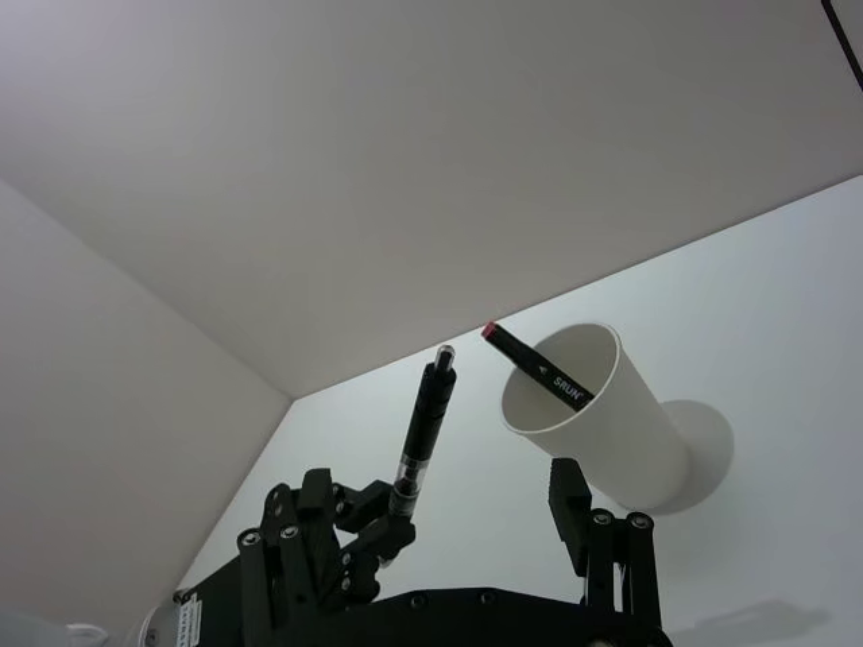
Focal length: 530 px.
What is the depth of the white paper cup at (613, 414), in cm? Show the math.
Physical span ≈ 7.2 cm
Opposite edges: (550, 453), (650, 392)
Apparent span = sqrt((650 - 550)^2 + (453 - 392)^2) = 117 px
Depth = focal length * physical span / apparent span = 530 * 7.2 / 117 = 32.6 cm
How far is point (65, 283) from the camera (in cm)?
83.8
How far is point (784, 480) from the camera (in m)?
0.315
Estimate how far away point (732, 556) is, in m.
0.308
